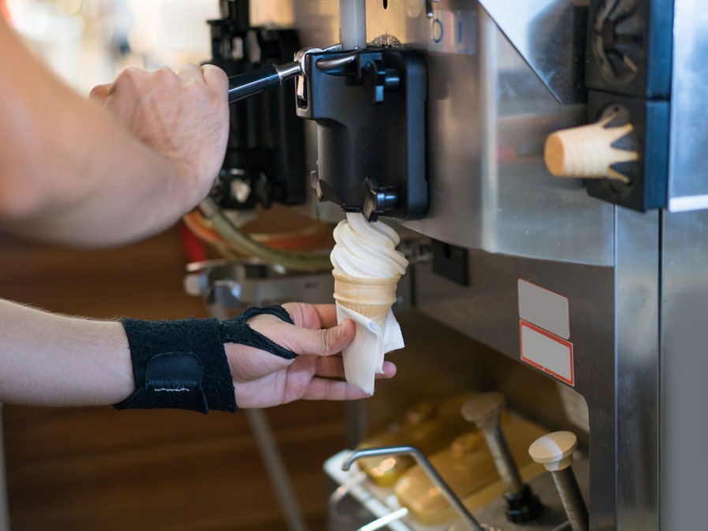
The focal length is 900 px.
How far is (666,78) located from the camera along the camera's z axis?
56 centimetres

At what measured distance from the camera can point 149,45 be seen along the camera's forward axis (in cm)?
179

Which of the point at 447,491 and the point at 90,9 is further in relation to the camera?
the point at 90,9

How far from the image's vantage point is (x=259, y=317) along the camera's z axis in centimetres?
90

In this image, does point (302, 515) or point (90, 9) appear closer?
point (302, 515)

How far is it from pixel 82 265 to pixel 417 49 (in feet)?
6.61

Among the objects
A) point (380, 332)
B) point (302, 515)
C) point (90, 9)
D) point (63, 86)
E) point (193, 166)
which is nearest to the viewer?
point (63, 86)

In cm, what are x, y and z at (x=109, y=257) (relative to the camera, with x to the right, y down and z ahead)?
(-68, -2, 254)

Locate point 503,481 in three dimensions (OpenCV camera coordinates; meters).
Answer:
(0.17, 0.24, 1.00)

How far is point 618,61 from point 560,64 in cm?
4

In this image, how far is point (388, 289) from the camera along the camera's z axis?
74 centimetres

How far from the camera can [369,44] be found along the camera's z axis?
73 cm

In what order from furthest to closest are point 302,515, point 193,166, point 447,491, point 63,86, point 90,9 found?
point 90,9 → point 302,515 → point 447,491 → point 193,166 → point 63,86

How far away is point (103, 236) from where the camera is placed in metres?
0.56

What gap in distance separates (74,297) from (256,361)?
5.81 feet

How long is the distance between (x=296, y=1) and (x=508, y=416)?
1.89ft

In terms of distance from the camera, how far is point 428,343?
118 centimetres

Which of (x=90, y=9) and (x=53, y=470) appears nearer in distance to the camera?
(x=53, y=470)

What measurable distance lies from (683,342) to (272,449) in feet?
5.15

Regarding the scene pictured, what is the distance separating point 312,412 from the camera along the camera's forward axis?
252cm

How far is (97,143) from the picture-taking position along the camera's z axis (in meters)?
0.53

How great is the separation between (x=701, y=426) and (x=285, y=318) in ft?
1.30

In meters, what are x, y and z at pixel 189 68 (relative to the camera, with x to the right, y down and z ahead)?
(-0.12, -0.15, 0.67)
